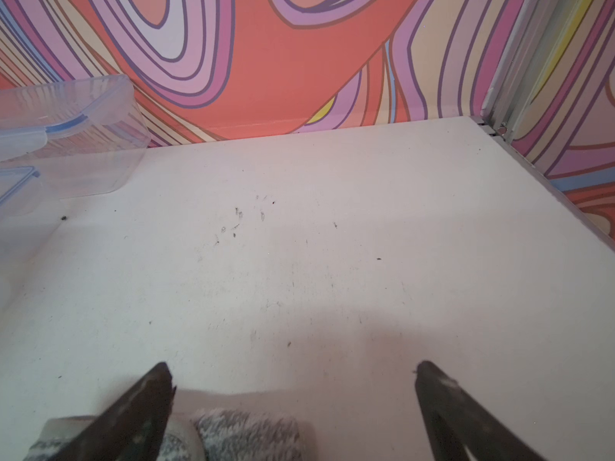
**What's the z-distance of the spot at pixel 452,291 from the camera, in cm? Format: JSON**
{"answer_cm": 19.5}

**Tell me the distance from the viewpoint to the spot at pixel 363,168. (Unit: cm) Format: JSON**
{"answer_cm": 30.8}

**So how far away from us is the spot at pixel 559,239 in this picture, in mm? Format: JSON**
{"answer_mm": 221}

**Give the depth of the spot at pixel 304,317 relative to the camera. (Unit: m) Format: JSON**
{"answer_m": 0.187}

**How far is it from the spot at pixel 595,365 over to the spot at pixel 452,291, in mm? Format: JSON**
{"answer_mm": 76}

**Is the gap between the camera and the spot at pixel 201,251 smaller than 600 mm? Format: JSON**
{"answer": true}

